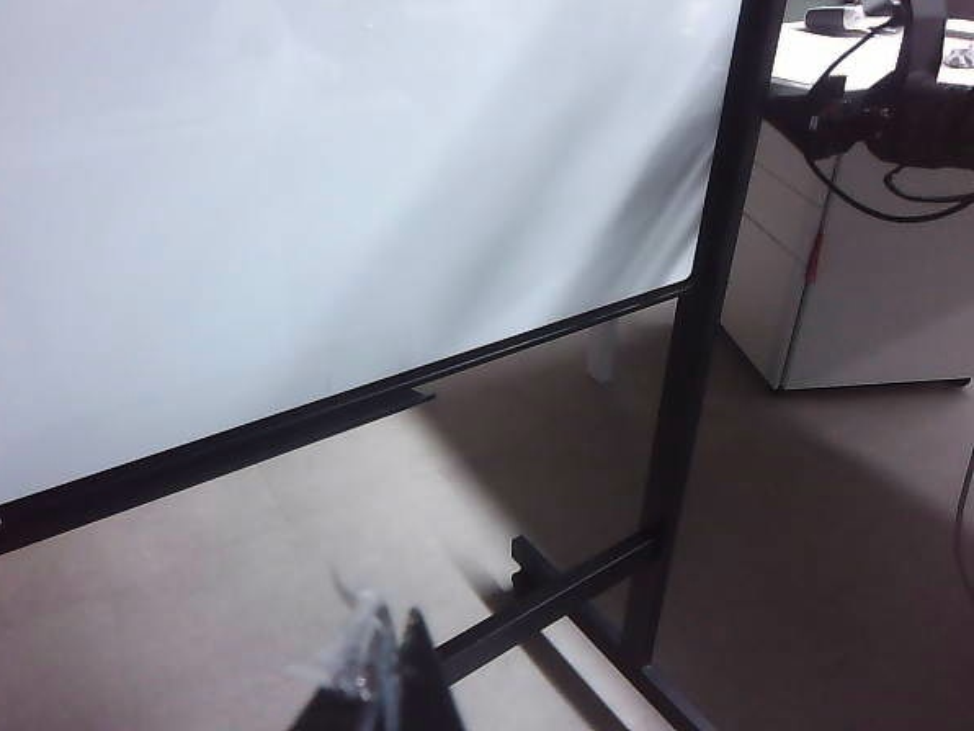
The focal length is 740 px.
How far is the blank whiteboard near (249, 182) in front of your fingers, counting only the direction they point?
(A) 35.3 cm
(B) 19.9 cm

(A)

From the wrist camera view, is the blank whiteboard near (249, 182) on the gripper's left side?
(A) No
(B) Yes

(B)

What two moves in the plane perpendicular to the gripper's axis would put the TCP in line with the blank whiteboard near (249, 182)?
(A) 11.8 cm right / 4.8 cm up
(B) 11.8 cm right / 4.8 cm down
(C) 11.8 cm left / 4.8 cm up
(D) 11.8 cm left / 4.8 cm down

(D)

